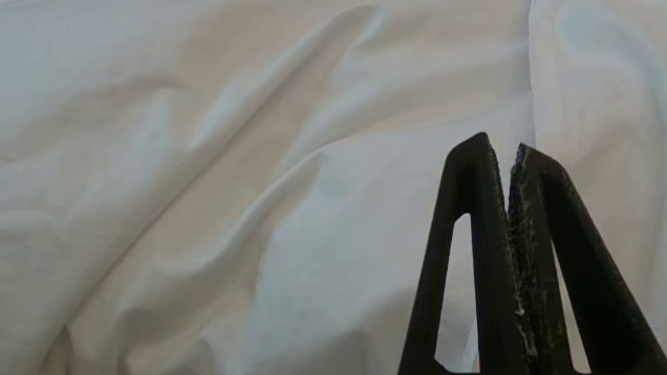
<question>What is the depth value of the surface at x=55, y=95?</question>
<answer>320mm</answer>
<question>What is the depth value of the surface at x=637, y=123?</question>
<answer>257mm</answer>
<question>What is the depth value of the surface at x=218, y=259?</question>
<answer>306mm</answer>
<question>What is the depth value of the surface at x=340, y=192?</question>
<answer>292mm</answer>
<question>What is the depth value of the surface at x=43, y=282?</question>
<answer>310mm</answer>
